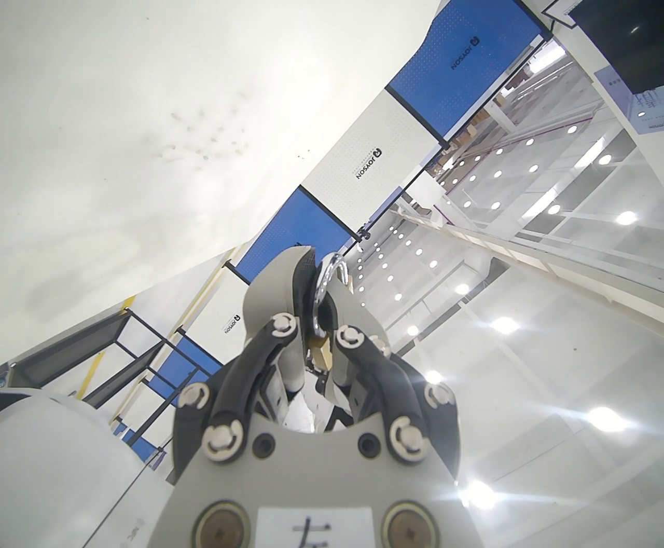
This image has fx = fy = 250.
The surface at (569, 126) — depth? 25.5 ft.
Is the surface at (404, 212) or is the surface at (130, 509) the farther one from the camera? The surface at (404, 212).
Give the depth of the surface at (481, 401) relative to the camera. 23.2 ft.
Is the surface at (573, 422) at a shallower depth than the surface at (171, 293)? No.
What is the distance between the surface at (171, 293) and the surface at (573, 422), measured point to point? 28.4 ft.
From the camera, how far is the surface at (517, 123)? 32.1 ft.
